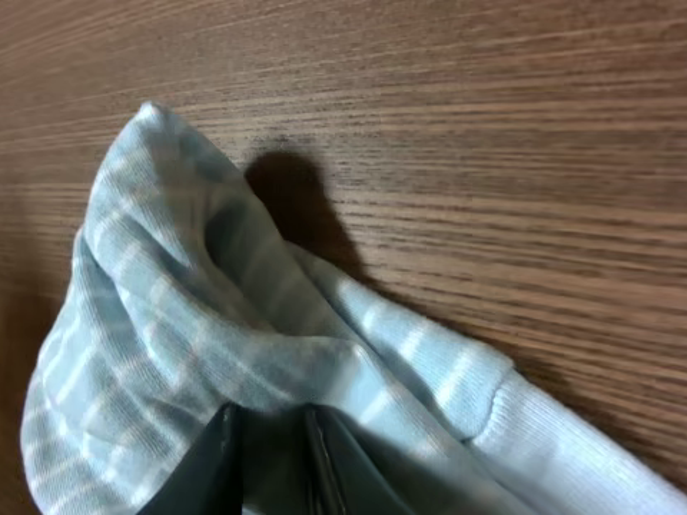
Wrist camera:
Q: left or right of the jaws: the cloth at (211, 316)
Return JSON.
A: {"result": "left"}
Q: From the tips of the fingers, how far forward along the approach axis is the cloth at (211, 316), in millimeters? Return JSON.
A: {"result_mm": 8}
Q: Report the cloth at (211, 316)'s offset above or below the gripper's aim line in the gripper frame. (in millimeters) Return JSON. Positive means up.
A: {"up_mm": 21}
